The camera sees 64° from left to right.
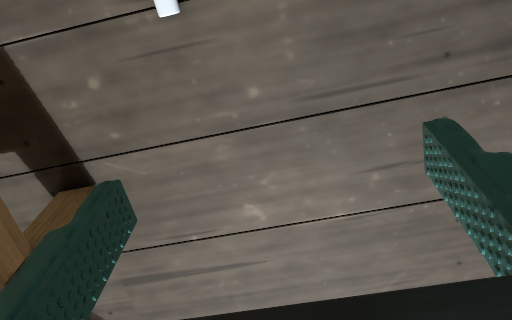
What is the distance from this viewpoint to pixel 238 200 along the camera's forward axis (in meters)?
0.673

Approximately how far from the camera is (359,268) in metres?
0.728

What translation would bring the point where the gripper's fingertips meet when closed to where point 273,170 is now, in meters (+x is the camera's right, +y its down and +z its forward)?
(0.023, 0.011, 0.492)

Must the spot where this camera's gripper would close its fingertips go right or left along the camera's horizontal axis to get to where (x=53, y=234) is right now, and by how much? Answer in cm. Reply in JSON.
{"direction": "left", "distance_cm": 6.8}

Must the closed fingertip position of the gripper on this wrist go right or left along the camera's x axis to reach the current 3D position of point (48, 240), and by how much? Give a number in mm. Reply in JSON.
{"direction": "left", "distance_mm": 68}

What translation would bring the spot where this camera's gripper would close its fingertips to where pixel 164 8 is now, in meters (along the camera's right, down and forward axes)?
(-0.122, -0.199, 0.371)

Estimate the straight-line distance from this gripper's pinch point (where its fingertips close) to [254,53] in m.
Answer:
0.438

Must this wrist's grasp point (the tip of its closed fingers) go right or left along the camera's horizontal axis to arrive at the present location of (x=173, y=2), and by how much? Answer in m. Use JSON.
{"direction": "left", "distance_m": 0.110}

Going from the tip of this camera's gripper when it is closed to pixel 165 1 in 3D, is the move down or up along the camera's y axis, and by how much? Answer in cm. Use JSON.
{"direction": "up", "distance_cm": 20.6}

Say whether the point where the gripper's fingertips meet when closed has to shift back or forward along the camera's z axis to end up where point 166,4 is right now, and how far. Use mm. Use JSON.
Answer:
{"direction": "forward", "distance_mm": 369}

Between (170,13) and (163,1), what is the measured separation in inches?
0.64

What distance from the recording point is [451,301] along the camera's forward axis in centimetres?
5.8

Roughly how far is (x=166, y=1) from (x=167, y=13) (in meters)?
0.014

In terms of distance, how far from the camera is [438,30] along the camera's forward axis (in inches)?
21.28

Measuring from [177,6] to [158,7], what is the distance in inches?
0.95

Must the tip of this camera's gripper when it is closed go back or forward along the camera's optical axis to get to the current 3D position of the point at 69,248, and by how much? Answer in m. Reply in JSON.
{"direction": "back", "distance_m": 0.033}

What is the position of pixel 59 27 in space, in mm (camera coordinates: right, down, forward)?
(-267, -180, 557)

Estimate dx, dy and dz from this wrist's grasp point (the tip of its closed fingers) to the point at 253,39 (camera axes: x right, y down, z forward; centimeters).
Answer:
(-0.8, -16.9, 40.2)

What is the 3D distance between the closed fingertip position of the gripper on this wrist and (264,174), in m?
0.497

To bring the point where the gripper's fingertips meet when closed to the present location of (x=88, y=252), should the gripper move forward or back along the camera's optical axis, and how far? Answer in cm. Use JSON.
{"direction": "back", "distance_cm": 2.6}
